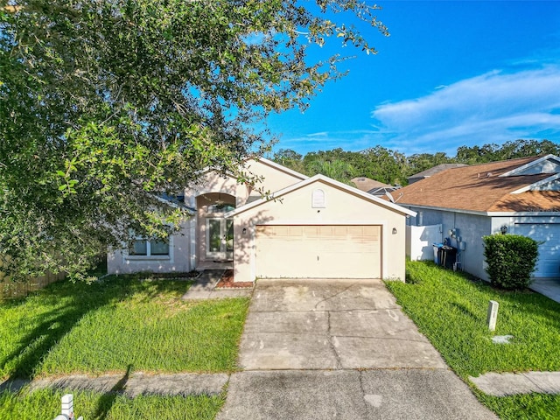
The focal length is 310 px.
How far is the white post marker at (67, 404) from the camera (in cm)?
329.3
